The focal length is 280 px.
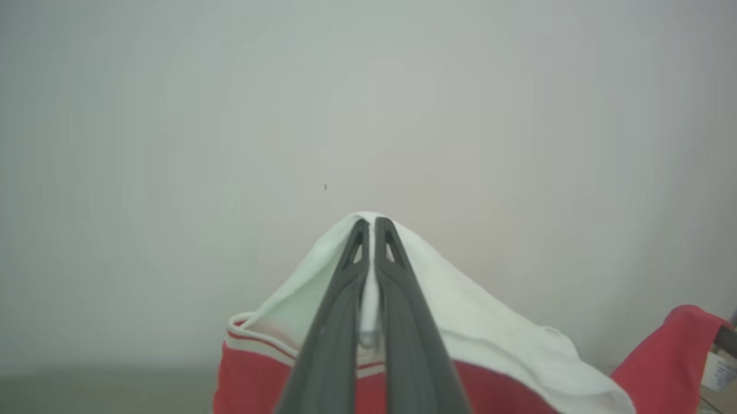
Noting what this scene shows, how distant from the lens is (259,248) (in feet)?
1.247

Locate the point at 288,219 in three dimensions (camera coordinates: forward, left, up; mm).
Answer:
(379, 108, 0)

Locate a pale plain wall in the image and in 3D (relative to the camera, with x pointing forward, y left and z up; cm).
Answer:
(368,103), at (36.1, 0.0, 15.1)

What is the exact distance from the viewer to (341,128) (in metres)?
0.361

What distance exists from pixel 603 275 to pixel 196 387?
30.42 inches

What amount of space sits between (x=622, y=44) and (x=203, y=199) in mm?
681

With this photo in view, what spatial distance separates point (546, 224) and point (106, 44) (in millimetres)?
666

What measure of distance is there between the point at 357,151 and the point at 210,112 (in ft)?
0.594

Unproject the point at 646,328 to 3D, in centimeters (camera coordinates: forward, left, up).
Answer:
(68.9, -72.2, -28.4)

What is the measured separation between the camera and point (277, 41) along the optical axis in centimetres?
31.7

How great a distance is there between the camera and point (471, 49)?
37.6cm

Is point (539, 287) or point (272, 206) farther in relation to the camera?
point (539, 287)

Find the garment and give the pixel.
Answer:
(472, 311)

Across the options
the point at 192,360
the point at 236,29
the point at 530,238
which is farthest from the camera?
the point at 530,238

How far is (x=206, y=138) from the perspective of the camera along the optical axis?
0.327m

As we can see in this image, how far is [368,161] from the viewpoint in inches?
15.05

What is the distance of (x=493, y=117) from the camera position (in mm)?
412

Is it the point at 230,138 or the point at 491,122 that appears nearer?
the point at 230,138

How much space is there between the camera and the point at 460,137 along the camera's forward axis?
16.05 inches
